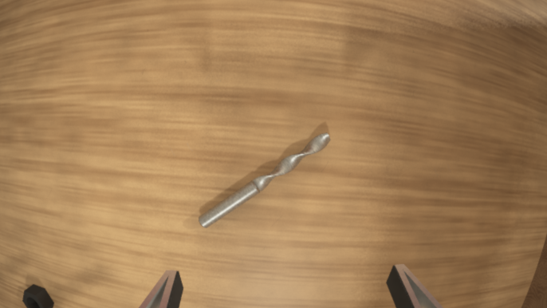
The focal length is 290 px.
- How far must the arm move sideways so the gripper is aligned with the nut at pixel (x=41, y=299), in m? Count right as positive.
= -0.233
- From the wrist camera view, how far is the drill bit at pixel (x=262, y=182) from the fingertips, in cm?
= 10.1
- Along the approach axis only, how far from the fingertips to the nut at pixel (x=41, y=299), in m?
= 0.059
